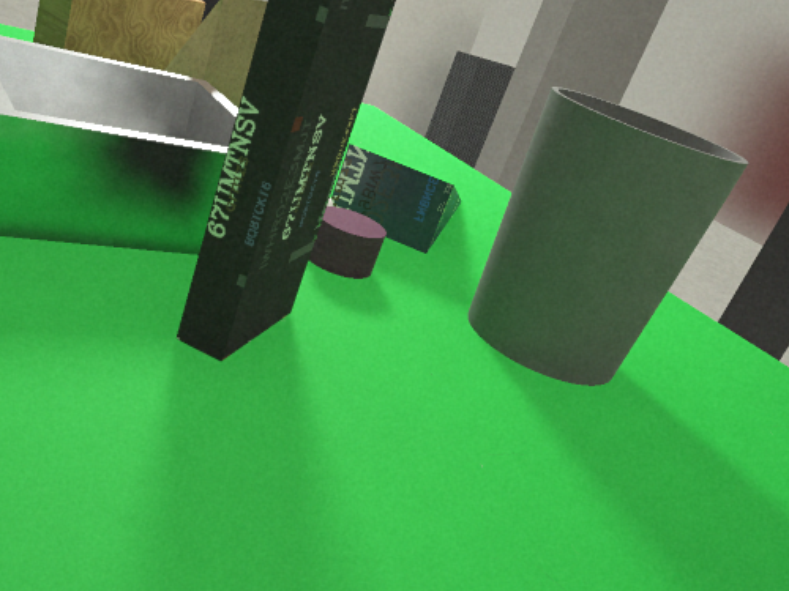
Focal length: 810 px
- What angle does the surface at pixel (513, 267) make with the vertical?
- 3°
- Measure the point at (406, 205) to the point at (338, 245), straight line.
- 84 mm
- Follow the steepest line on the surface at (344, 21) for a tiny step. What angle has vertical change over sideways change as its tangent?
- 90°
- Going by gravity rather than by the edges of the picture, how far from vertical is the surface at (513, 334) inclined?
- 4°
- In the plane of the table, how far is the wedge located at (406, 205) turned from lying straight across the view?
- 77°
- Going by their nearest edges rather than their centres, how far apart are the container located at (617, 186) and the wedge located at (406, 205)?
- 52 mm
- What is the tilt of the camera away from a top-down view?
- 69°
